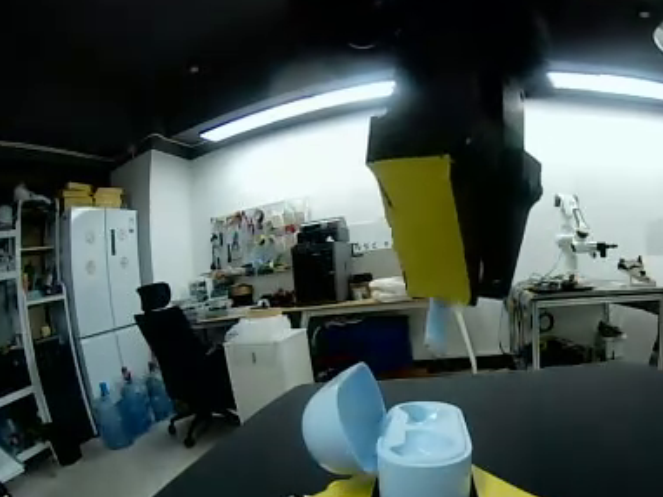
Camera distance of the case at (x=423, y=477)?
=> 7.4 cm
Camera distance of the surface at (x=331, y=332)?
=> 278.5 cm
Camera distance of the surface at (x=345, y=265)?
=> 289.4 cm
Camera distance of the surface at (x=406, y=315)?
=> 291.6 cm
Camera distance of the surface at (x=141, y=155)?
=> 354.3 cm
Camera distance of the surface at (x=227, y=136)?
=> 351.1 cm
